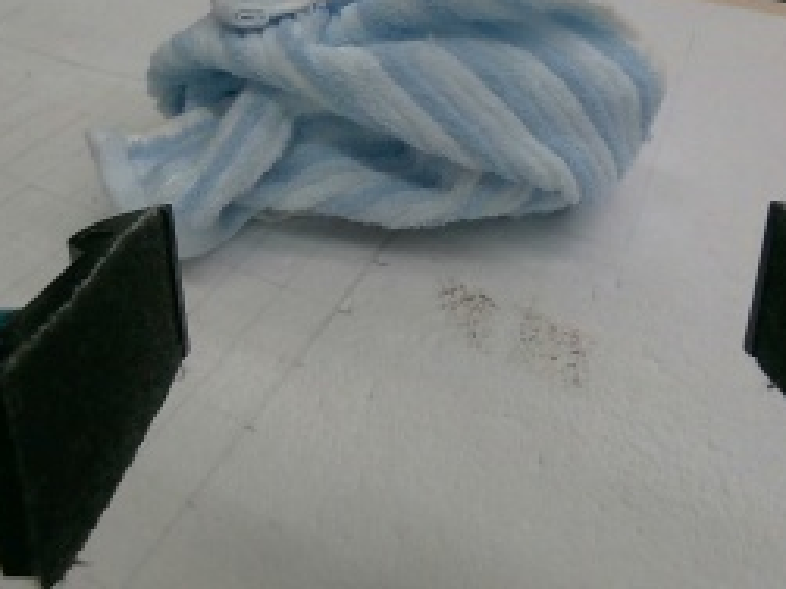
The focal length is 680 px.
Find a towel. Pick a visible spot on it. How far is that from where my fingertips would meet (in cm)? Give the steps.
Where the fingertips would meet: pixel (447, 252), depth ~ 11.2 cm
Towel: pixel (405, 95), depth ~ 20.5 cm
Forward = object depth - fingertip depth = 20.5 - 11.2 = 9.3 cm
Right of the fingertips ~ -0.5 cm
Down from the fingertips ~ -4.2 cm
Total distance = sqrt(forward**2 + right**2 + down**2) = sqrt(9.3**2 + (-0.5)**2 + (-4.2)**2) = 10.2 cm
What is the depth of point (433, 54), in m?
0.206
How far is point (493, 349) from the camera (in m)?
0.202
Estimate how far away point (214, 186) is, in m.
0.216
